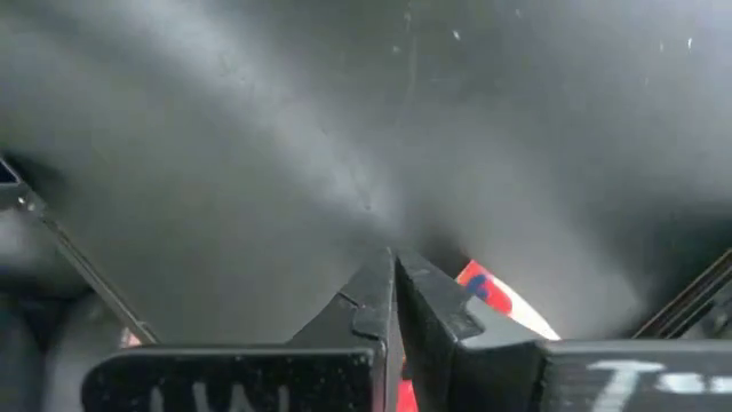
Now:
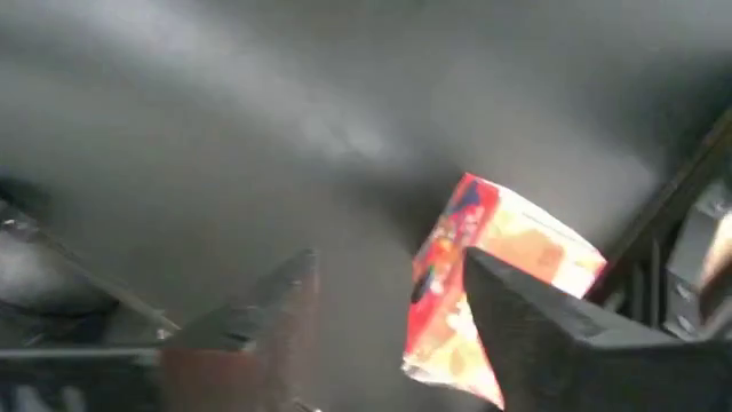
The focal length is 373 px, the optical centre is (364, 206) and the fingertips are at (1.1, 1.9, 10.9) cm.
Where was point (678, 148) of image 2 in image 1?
[672, 279]
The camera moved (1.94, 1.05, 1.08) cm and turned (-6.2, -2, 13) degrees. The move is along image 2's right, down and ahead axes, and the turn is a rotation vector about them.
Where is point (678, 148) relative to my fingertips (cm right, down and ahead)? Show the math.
Same point in image 1: (672, 279)
Lens distortion: small, but the shift is too small to rely on once the turn is undone
Depth by eye: about 22.3 cm
Right of the camera: about 19.1 cm
Down from the camera: about -3.5 cm
Offset = (right, down, depth) - fingertips = (19.1, -3.5, 22.3) - (1.1, 1.9, 10.9) = (18.0, -5.4, 11.4) cm
Between the fingers? no
